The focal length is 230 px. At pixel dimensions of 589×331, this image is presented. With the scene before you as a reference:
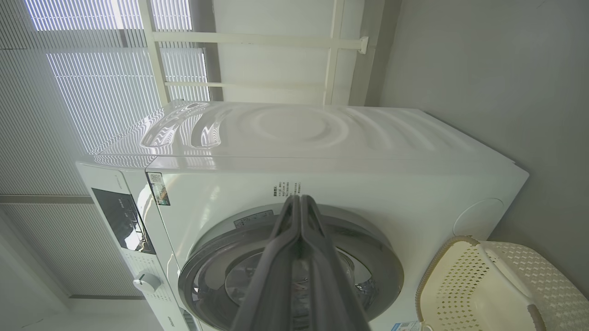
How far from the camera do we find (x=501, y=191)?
0.421 metres

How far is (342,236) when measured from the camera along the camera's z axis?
0.392m

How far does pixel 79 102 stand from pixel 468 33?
6.011 ft

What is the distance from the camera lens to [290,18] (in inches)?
42.10

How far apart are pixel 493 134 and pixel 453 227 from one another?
25.1 centimetres

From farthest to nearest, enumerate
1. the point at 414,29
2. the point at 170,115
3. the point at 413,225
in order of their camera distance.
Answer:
the point at 414,29 → the point at 170,115 → the point at 413,225

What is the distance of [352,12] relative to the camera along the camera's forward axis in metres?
1.101

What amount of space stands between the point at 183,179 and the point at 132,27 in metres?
1.246

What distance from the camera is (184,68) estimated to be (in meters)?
1.158

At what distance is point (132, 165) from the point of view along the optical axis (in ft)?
1.238

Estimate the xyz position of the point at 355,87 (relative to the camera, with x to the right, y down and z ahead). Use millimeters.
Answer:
(334, -524, 1202)

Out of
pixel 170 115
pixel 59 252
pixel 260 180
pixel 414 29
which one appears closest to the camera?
pixel 260 180

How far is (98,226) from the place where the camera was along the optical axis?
1.664 meters

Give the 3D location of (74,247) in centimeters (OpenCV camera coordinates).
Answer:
(-176.8, 51.0, 176.1)

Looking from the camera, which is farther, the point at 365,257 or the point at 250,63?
the point at 250,63

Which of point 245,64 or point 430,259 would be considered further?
point 245,64

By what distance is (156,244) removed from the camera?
44.3 cm

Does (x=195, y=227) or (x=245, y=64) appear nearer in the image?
(x=195, y=227)

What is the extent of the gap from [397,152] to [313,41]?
916mm

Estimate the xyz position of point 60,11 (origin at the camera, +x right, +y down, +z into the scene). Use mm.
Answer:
(-1166, -871, 1045)

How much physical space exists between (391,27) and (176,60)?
3.394ft

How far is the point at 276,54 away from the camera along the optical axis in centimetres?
113.6

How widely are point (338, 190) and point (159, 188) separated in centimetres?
30.8
